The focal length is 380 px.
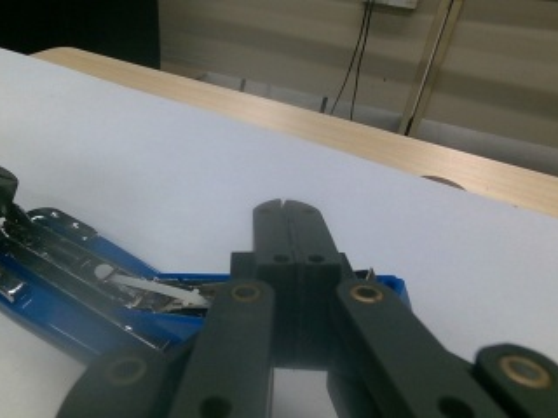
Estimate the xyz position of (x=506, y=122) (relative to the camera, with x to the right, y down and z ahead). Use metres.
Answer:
(0.735, -0.280, 1.280)

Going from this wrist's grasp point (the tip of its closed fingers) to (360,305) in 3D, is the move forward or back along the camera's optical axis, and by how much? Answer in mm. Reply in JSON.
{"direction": "back", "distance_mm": 47}

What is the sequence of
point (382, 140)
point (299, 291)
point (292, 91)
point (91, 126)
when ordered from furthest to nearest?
1. point (292, 91)
2. point (382, 140)
3. point (91, 126)
4. point (299, 291)

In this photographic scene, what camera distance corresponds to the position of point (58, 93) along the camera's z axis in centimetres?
36.1

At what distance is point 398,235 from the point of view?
24.3cm

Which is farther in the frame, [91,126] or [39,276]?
[91,126]

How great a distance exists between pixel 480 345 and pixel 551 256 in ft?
0.303

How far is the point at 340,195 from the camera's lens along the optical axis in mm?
269

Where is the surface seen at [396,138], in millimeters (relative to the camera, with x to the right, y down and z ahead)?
(116, -70, 386)

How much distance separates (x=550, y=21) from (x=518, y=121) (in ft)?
0.947

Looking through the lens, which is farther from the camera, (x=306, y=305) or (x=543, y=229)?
(x=543, y=229)

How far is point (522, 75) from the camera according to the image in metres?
1.195

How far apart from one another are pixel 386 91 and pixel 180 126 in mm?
1174

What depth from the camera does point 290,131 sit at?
1.251 feet

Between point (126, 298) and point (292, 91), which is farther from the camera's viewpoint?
point (292, 91)

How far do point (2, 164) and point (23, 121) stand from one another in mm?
70

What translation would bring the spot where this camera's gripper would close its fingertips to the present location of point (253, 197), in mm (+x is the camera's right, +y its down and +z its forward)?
(-18, -14, 147)

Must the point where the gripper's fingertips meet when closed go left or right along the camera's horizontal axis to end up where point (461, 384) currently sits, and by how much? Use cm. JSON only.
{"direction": "right", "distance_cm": 2.3}

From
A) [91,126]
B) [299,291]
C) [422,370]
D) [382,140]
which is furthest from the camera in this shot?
[382,140]

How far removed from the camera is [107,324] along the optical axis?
0.158 metres

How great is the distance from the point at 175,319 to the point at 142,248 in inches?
3.27

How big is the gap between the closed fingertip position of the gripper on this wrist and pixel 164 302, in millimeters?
71

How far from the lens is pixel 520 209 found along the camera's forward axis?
0.899 ft

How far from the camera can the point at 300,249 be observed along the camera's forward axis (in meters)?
0.083

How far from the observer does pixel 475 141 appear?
1.332 metres

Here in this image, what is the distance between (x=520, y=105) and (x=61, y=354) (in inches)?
56.14

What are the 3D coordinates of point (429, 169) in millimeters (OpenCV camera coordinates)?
(133, -35, 347)
